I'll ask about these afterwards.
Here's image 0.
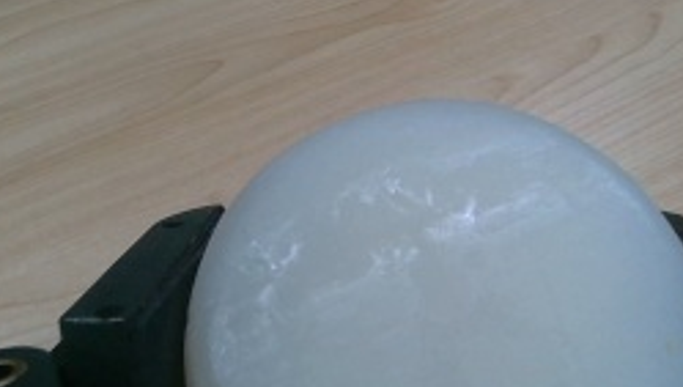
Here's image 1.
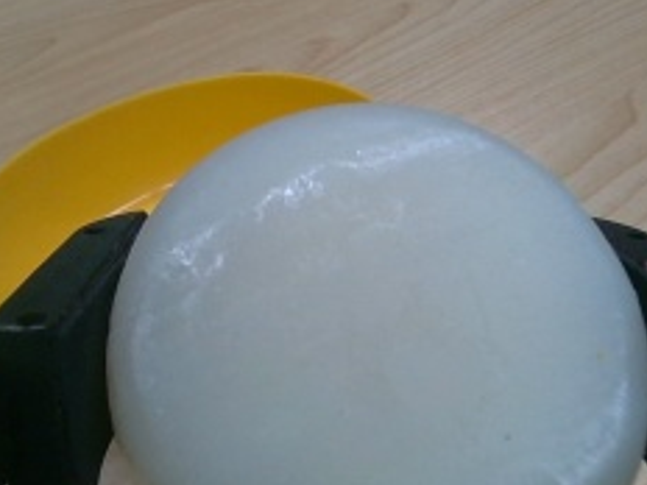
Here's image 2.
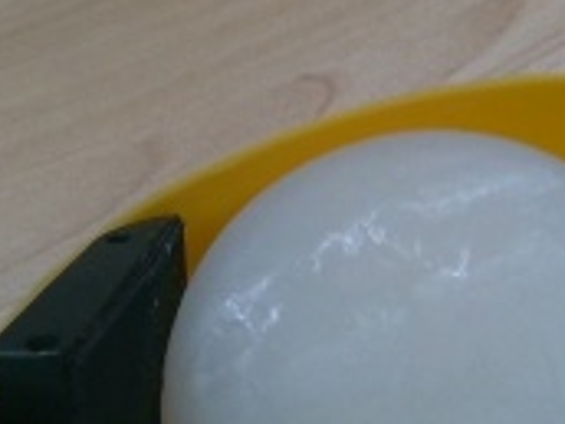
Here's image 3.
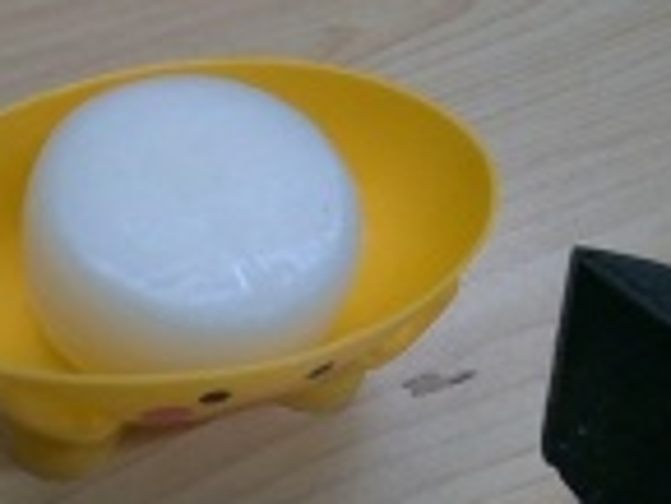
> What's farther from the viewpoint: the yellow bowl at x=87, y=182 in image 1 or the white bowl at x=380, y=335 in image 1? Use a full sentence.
In terms of distance to the camera, between the yellow bowl at x=87, y=182 in image 1 and the white bowl at x=380, y=335 in image 1 the larger belongs to the yellow bowl.
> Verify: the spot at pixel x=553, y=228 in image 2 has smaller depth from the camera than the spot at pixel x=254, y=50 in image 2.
Yes.
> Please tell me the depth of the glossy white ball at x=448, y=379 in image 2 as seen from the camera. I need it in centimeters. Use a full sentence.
The glossy white ball at x=448, y=379 in image 2 sits 6.6 centimeters from the camera.
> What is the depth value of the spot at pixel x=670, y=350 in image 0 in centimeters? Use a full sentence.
The z-distance from the camera to the spot at pixel x=670, y=350 in image 0 is 6.6 centimeters.
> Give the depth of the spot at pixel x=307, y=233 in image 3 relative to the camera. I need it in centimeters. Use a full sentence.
The spot at pixel x=307, y=233 in image 3 lies at roughly 18.8 centimeters from the camera.
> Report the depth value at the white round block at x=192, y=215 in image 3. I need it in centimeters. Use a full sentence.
The camera is separated from the white round block at x=192, y=215 in image 3 by 18.3 centimeters.
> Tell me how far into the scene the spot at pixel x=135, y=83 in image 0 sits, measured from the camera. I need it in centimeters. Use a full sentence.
Relative to the camera, the spot at pixel x=135, y=83 in image 0 sits at a depth of 24.7 centimeters.
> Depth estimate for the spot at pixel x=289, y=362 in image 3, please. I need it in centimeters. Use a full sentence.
Seen from the camera, the spot at pixel x=289, y=362 in image 3 lies at a depth of 18.0 centimeters.
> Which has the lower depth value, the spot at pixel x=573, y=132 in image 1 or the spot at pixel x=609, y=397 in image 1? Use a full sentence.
Checking the spot at pixel x=573, y=132 in image 1 against the spot at pixel x=609, y=397 in image 1, the one with less depth is the spot at pixel x=609, y=397 in image 1.
